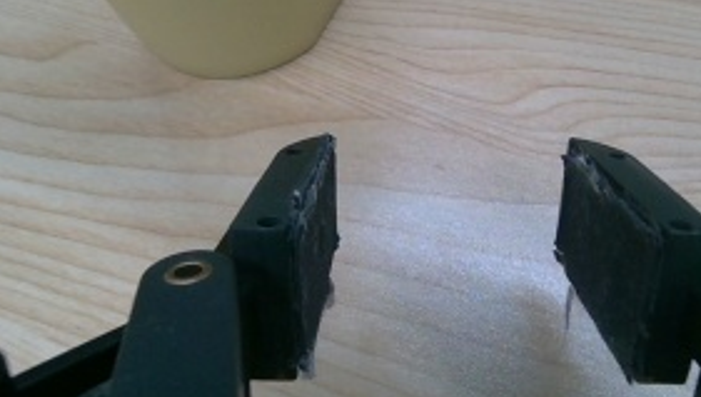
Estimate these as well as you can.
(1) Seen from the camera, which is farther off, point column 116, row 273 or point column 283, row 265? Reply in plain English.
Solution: Depth comparison of point column 116, row 273 and point column 283, row 265: the farther is point column 116, row 273.
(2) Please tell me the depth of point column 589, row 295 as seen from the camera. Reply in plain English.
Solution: Seen from the camera, point column 589, row 295 lies at a depth of 9.1 cm.
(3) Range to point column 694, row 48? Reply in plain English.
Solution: Point column 694, row 48 appears at a camera distance of 14.7 cm.
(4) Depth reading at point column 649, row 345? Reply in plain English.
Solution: Looking through the camera, point column 649, row 345 is about 7.4 cm away.
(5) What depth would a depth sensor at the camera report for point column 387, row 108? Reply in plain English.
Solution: The camera depth at point column 387, row 108 is 15.5 cm.
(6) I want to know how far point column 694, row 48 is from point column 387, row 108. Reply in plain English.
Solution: Point column 694, row 48 and point column 387, row 108 sit about 9.2 cm from each other.
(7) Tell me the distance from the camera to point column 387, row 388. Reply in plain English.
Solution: The distance from the camera to point column 387, row 388 is 11.9 cm.
